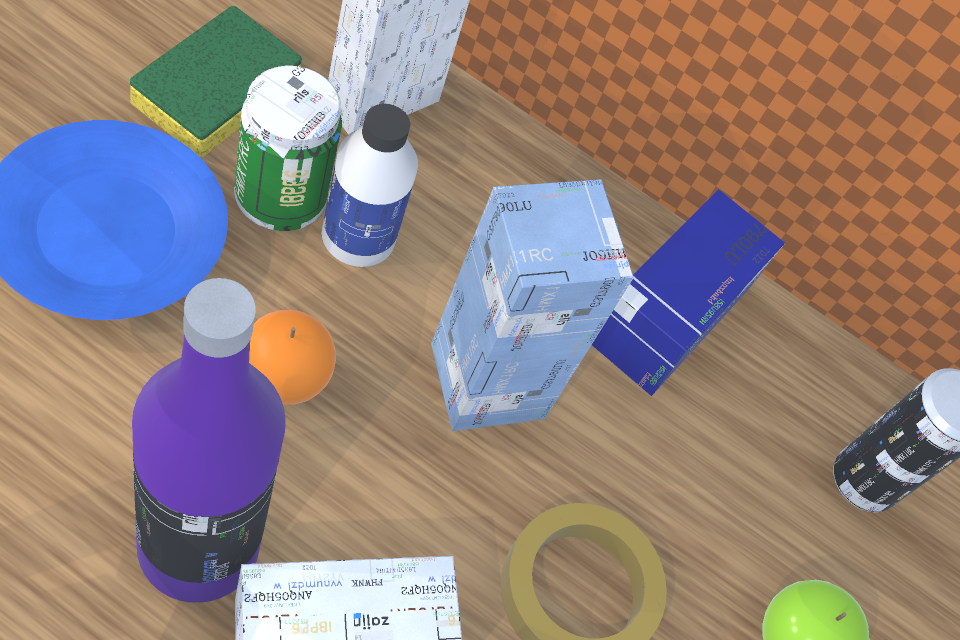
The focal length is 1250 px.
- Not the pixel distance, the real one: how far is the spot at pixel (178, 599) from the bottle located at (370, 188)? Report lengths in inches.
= 11.4
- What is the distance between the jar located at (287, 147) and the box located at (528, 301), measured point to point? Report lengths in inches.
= 8.5
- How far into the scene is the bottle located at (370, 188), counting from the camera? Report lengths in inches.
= 32.9
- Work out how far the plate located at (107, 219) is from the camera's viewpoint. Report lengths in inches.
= 34.9
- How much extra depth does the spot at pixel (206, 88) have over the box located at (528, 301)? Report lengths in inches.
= 8.3
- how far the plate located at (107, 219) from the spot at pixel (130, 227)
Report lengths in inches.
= 0.7
